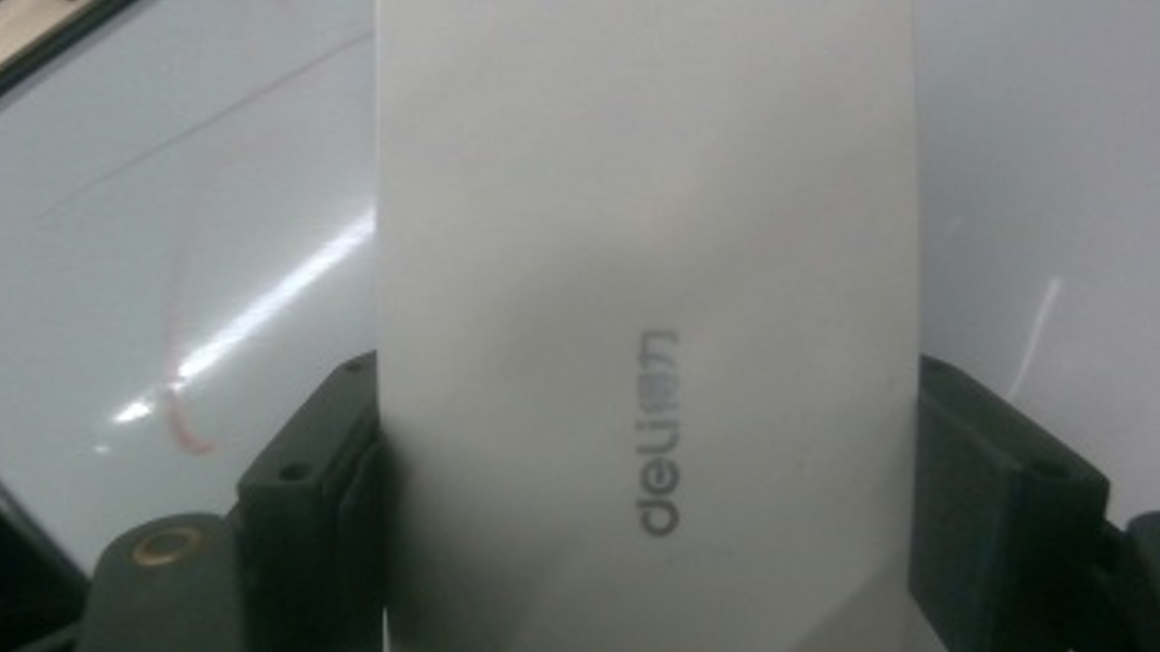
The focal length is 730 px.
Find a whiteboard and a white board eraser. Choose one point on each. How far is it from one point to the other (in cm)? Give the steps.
Whiteboard: at (109, 233), depth: about 10.3 cm
White board eraser: at (647, 283), depth: about 8.3 cm
Gap in the image plane: about 7.5 cm
Depth gap = 10.3 - 8.3 = 2.0 cm
Distance = sqrt(gap in the image plane^2 + depth gap^2) = sqrt(7.5^2 + 2.0^2) = 7.8 cm
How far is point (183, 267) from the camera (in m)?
0.105
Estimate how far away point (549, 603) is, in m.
0.085
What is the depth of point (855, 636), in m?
0.086
